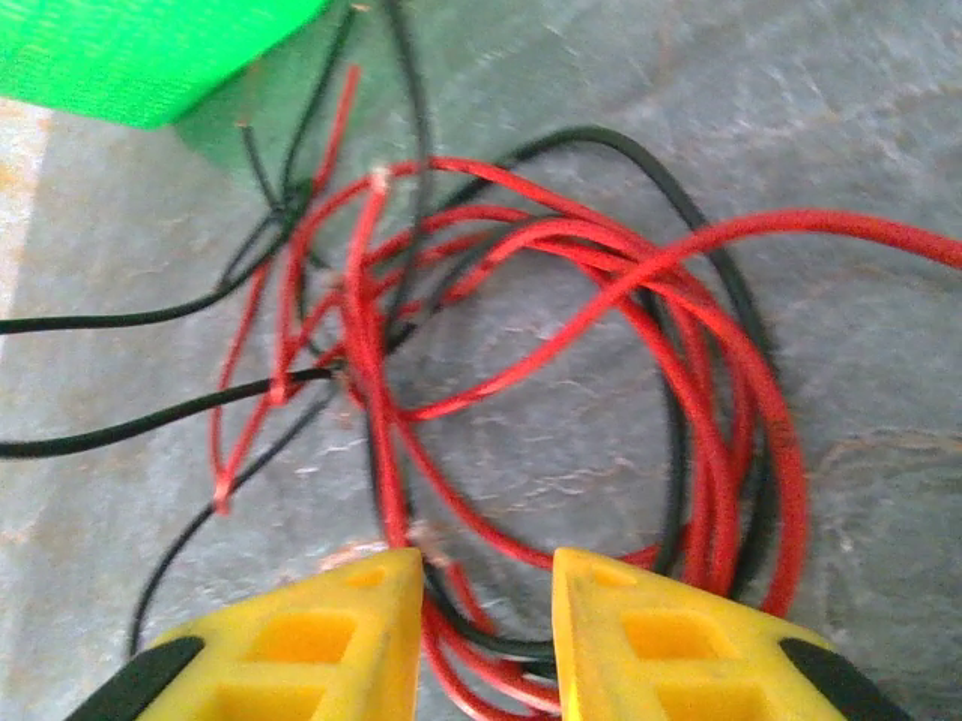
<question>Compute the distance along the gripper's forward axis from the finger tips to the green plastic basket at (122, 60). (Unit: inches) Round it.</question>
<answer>8 inches</answer>
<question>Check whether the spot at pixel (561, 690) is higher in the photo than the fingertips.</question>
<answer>no</answer>
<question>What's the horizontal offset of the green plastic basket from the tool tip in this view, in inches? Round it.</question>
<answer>left: 6 inches</answer>
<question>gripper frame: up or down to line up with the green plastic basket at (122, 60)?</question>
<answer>up</answer>
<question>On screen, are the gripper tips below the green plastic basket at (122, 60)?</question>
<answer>yes</answer>
